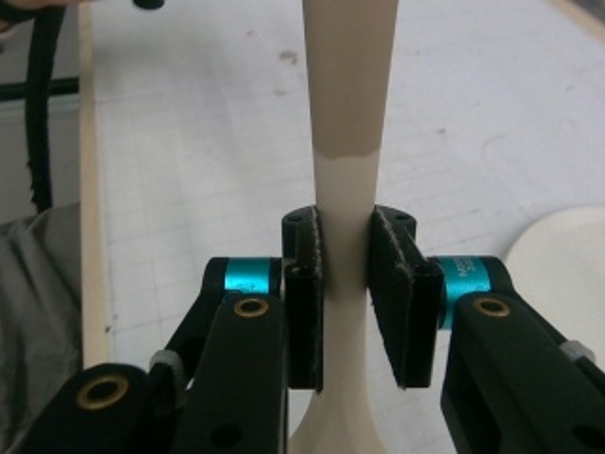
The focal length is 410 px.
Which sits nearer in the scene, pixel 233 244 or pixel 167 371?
pixel 167 371

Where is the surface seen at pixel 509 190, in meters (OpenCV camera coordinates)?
(0.149, -0.027, 0.295)

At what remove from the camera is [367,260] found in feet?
0.351

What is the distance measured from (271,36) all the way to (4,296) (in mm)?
324

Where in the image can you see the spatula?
(348, 114)

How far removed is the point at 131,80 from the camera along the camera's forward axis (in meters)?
0.341

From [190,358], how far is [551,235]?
255 mm

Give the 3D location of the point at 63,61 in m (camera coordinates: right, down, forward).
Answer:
(-0.791, -0.547, 1.348)

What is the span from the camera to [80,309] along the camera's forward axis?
335mm

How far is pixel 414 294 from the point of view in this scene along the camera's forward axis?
2.95 inches

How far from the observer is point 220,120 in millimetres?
318

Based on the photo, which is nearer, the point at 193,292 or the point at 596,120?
the point at 193,292

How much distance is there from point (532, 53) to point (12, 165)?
1.242 metres

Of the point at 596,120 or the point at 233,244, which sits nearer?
the point at 233,244

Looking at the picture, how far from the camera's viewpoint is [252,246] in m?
0.251

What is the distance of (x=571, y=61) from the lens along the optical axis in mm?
407

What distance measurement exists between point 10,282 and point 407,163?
328mm

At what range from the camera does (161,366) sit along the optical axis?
64mm
